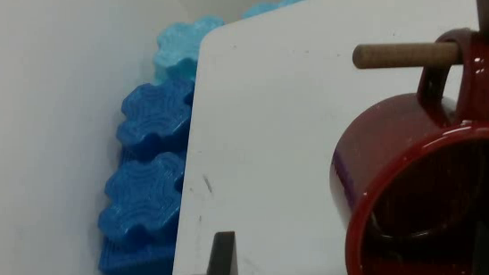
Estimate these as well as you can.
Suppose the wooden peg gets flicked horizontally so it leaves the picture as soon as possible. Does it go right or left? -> Right.
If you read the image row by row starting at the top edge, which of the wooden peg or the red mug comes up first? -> The wooden peg.
